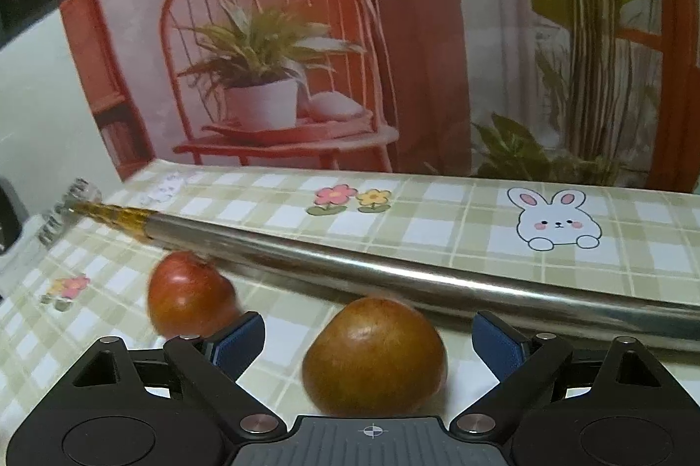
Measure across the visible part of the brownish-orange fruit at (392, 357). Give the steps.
True size ~ 6.4 cm
Edge pixels: (304, 357), (447, 357)
Apparent size = 447 - 304 = 143 px
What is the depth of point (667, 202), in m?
0.27
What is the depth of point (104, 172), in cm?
97.6
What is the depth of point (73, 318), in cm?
26.6
